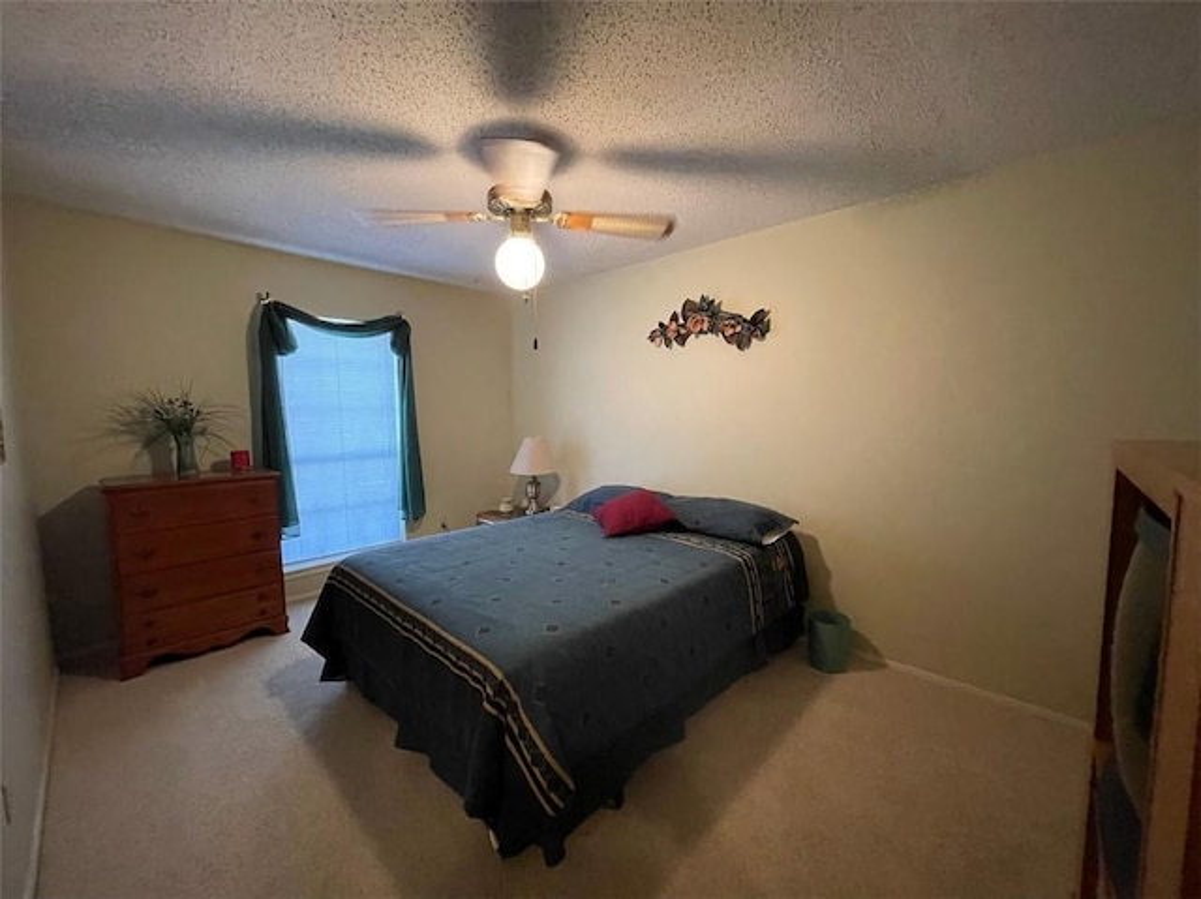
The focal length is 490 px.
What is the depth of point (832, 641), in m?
2.396
